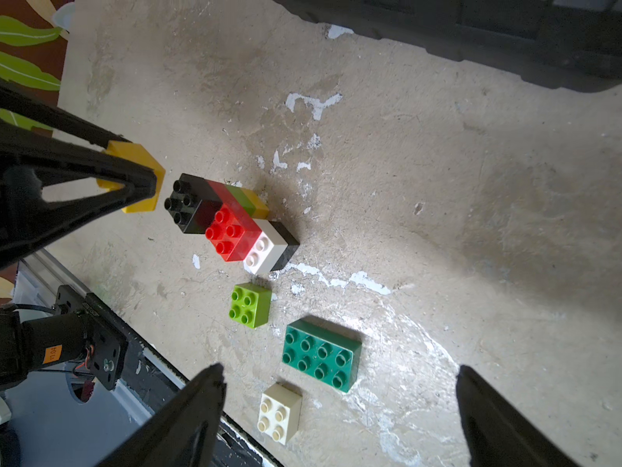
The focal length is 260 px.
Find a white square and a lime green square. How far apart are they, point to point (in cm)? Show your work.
White square: at (281, 411), depth ≈ 22.4 cm
Lime green square: at (250, 306), depth ≈ 24.2 cm
Offset in the image plane ≈ 8.6 cm
Depth offset = 24.2 - 22.4 = 1.8 cm
Straight-line distance = sqrt(offset in the image plane^2 + depth offset^2) = sqrt(8.6^2 + 1.8^2) = 8.8 cm
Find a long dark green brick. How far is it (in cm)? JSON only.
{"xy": [320, 355], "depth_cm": 20.9}
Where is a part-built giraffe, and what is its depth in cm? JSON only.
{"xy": [229, 218], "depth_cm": 20.8}
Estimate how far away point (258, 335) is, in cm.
26.6
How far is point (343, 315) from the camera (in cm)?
22.6
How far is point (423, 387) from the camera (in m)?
0.197
